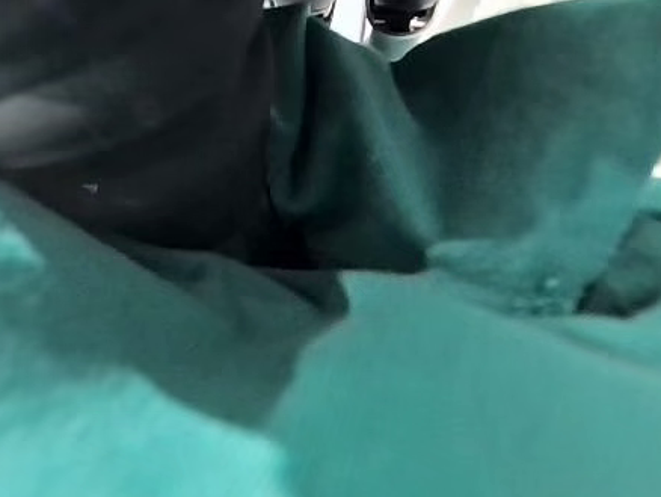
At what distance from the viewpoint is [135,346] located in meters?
0.09

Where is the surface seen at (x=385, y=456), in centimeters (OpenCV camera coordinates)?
(0.9, 3.6, 8.5)

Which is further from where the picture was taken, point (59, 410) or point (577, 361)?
point (577, 361)

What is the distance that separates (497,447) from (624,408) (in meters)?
0.03

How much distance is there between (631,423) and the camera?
9.3 cm

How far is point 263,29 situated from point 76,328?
6.8 cm

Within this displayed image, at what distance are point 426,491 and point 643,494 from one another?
0.109ft

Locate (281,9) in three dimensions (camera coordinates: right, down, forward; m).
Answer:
(-0.013, -0.063, 0.125)

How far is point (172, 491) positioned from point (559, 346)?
78mm

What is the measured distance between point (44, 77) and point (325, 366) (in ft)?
0.24

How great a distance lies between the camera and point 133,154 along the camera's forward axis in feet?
0.29

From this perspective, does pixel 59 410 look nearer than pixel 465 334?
Yes

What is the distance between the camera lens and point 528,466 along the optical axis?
0.09 meters

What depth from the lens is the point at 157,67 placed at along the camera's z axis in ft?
0.25

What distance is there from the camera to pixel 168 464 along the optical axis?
7.9 cm

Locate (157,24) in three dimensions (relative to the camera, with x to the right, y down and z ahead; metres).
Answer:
(-0.027, -0.035, 0.071)

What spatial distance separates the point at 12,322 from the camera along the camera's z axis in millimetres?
80

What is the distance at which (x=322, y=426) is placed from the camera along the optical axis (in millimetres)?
87

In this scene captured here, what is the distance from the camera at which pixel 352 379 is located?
94 mm
